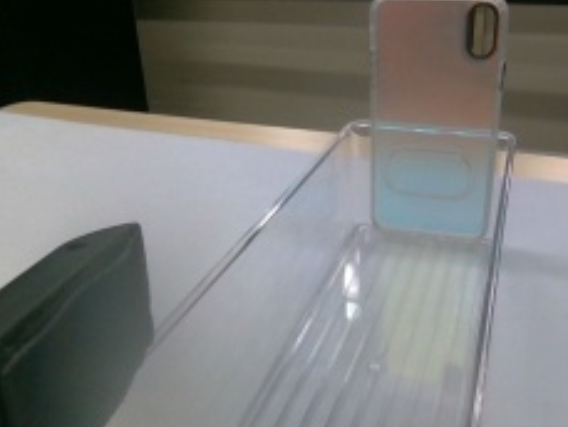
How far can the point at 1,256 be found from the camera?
1.216 feet

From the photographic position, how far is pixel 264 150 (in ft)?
1.617

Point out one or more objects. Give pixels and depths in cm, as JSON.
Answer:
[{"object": "phone case", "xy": [437, 112], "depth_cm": 30.1}, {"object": "tray", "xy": [333, 405], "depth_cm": 23.2}]

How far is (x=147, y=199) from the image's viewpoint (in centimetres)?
42.4

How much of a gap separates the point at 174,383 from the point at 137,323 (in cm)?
9.8

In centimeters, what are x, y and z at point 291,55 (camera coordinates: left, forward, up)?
(-2.6, 159.4, 46.4)

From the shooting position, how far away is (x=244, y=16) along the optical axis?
159.2 cm

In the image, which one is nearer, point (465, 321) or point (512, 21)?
point (465, 321)

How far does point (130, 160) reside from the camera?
494 millimetres

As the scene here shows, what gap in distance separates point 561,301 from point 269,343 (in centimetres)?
15.6

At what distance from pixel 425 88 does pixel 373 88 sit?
30 mm

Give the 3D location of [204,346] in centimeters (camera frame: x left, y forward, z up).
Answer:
(2.7, 19.3, -4.6)

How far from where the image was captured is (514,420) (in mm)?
212

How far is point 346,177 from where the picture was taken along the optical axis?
12.68 inches

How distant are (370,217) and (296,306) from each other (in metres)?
0.104

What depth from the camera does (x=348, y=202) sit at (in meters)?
0.335

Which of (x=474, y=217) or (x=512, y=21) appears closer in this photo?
(x=474, y=217)

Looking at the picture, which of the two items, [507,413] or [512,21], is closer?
[507,413]
